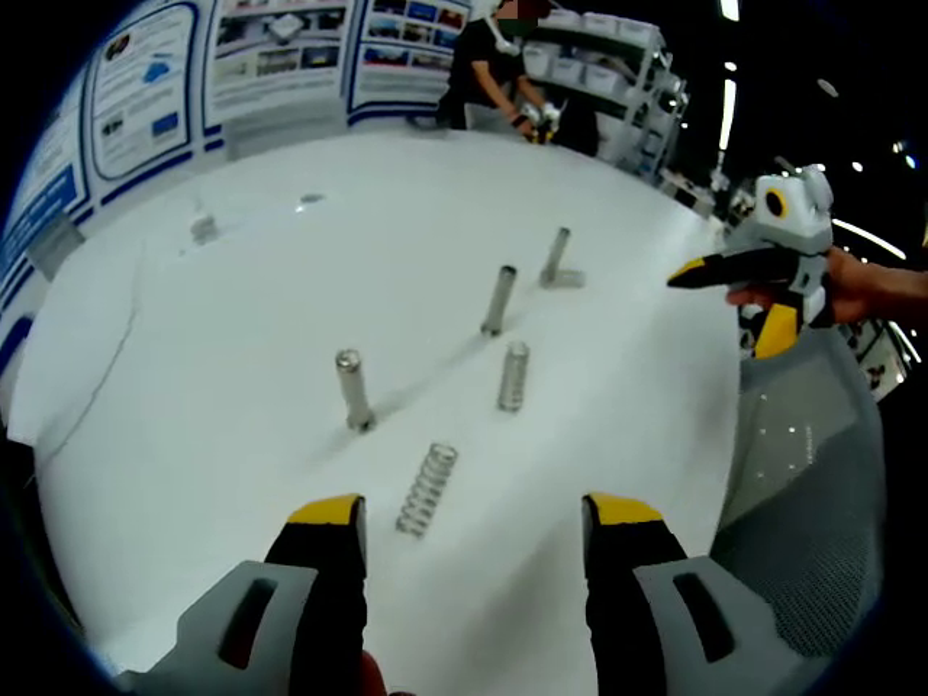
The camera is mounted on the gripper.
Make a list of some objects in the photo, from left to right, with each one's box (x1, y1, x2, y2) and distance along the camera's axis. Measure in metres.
metal bolt: [335, 349, 376, 432]; 0.159 m
metal spring: [396, 444, 458, 538]; 0.142 m
metal bolt: [480, 265, 516, 336]; 0.233 m
metal spring: [497, 341, 529, 412]; 0.194 m
metal bolt: [539, 228, 570, 287]; 0.306 m
white storage bin: [596, 113, 628, 164]; 1.711 m

